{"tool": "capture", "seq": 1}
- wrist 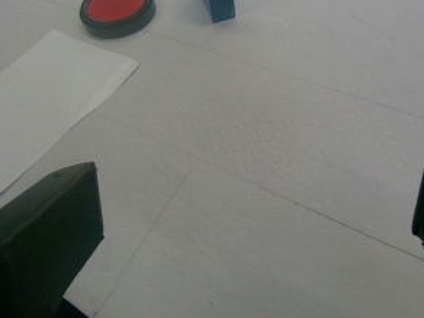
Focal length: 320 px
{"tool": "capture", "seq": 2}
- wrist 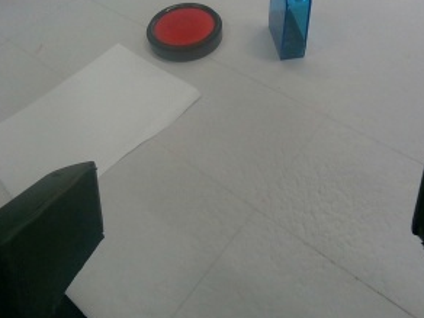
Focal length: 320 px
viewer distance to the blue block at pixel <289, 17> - 0.236 m
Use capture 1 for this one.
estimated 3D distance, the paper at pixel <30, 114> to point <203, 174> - 0.153 m
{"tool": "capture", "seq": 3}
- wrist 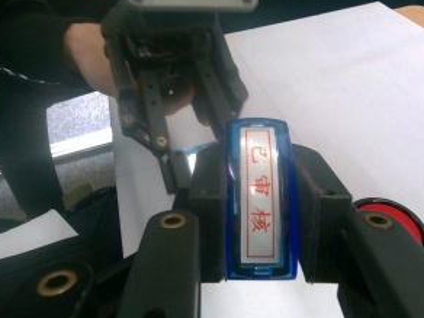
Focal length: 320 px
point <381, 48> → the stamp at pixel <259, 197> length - 0.469 m
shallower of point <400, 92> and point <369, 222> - point <369, 222>
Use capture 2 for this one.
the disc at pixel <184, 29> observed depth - 0.284 m
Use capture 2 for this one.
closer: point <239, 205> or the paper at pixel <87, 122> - point <239, 205>
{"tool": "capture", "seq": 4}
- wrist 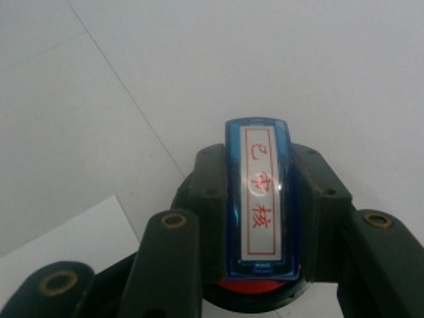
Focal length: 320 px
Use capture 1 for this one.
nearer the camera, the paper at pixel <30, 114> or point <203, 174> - point <203, 174>
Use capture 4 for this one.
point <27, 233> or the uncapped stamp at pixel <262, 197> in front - the uncapped stamp at pixel <262, 197>
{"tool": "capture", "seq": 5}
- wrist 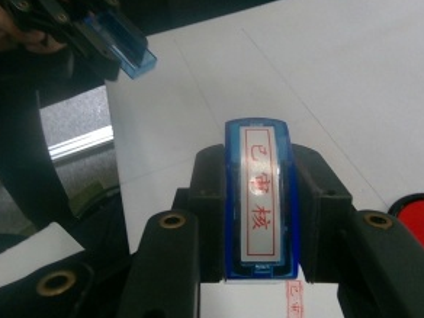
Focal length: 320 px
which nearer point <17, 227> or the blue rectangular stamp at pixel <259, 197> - the blue rectangular stamp at pixel <259, 197>
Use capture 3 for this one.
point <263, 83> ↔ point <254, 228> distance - 0.366 m
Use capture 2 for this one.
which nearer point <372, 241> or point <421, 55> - point <372, 241>
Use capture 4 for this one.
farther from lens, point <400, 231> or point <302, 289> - point <302, 289>
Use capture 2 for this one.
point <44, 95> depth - 0.278 m
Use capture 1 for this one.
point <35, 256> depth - 0.064 m
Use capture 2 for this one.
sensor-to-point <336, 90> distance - 0.244 m
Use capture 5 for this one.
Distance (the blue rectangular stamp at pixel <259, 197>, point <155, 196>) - 0.209 m
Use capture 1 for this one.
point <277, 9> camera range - 0.275 m
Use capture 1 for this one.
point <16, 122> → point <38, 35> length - 0.105 m
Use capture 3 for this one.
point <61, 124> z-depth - 1.508 m
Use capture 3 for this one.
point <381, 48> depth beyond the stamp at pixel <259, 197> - 0.366 m
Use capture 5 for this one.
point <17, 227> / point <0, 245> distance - 0.989 m
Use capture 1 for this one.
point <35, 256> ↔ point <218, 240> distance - 0.128 m
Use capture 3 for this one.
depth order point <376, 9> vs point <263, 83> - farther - point <376, 9>
